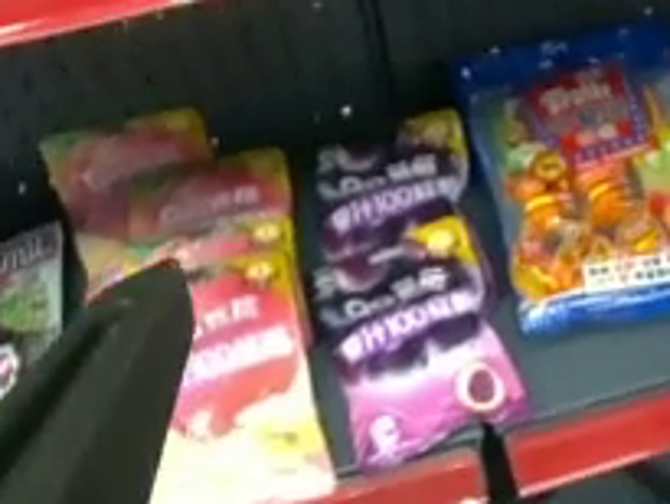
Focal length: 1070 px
Please report the distance between the lens and point x=423, y=63. Tell me briefly. I'd say 77.8 cm.
When you look at this photo, can you tell me which of the two, point x=292, y=162 or point x=553, y=191, is positioned farther away from the camera that took it? Tell me briefly. Point x=292, y=162 is the farther one.
What's the camera depth reading for point x=1, y=276? Tell me briefly. Maybe 78.3 cm.
Point x=498, y=237 is less than 100 cm from camera, true? Return a boolean. true
If I drew a straight line from point x=292, y=162 to point x=122, y=126, how long would it be? Tell me briefly. Estimated: 11.9 cm.
